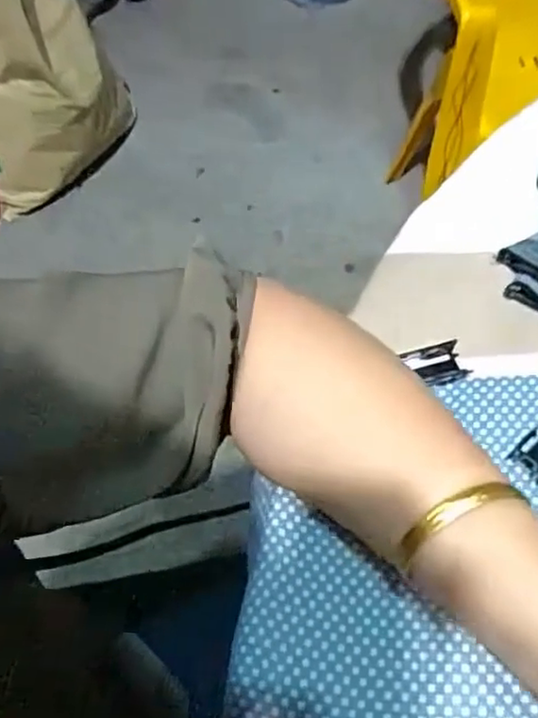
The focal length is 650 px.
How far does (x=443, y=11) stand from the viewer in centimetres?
200.6

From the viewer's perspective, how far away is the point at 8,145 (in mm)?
1440

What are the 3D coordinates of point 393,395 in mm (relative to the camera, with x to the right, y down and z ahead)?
(52, 16, 274)

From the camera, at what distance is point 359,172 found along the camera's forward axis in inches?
70.16

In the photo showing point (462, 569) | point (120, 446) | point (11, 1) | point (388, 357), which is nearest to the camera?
point (462, 569)

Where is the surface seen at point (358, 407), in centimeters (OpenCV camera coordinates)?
(3.7, 2.1, 27.1)

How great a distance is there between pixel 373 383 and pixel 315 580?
91mm

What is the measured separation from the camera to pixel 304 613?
0.28 meters

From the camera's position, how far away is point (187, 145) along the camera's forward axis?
1853 millimetres

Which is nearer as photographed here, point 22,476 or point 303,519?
point 22,476

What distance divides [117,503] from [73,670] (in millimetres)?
86

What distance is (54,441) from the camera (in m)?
0.24

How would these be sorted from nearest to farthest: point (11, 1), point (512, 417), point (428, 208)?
point (512, 417)
point (428, 208)
point (11, 1)

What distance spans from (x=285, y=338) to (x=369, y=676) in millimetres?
147

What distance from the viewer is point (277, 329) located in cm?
30.1

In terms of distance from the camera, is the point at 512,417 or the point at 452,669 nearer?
the point at 452,669

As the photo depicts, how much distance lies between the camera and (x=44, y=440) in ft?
0.79

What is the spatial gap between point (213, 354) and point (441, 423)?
0.10 m

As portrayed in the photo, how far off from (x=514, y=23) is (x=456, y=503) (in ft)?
4.45

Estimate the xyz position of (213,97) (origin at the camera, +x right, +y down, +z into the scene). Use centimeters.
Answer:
(-15.4, -72.1, 179.5)

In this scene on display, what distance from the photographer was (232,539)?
0.59 metres

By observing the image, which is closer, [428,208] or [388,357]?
[388,357]

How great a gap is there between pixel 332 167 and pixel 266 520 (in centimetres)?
162.7
